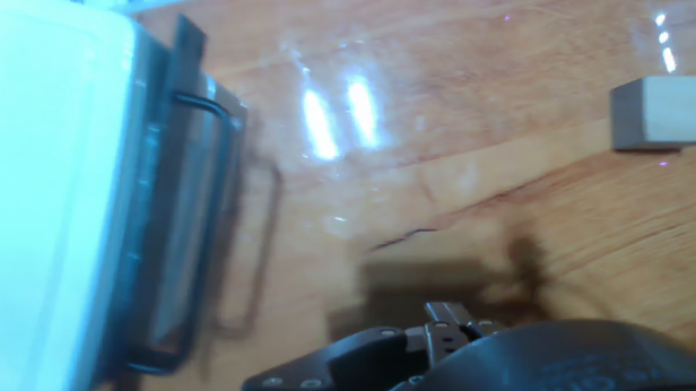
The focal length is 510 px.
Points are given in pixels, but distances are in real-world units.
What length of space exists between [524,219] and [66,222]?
12.77 inches

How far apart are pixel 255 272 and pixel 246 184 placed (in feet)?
0.232

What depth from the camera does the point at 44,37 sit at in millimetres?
205

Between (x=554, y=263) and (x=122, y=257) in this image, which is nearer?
(x=122, y=257)

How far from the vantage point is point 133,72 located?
0.208 meters

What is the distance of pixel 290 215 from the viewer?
1.341ft

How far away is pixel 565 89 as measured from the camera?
0.405 meters

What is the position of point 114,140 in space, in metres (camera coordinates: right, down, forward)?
(-0.093, -0.022, 0.206)

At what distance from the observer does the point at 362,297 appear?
1.344 feet

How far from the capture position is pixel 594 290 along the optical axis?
0.409m

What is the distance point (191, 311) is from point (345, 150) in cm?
19.9

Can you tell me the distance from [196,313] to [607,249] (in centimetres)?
32.5

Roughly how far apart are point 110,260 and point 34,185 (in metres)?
0.041

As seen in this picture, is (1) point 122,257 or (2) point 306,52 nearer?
(1) point 122,257

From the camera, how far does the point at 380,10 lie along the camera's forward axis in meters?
0.404

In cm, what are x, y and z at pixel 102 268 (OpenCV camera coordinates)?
(-10.0, 3.0, 21.1)

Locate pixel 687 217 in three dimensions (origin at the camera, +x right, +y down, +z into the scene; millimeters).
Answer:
(273, 18, 408)

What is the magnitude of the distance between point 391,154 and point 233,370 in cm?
21.4

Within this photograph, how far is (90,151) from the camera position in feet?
0.675

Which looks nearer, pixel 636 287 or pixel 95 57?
pixel 95 57

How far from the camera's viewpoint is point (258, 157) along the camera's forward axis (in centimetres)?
40.8
